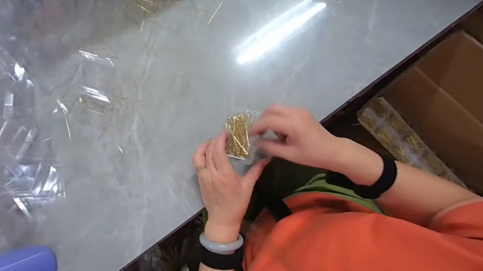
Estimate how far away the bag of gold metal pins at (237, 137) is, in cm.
39.6
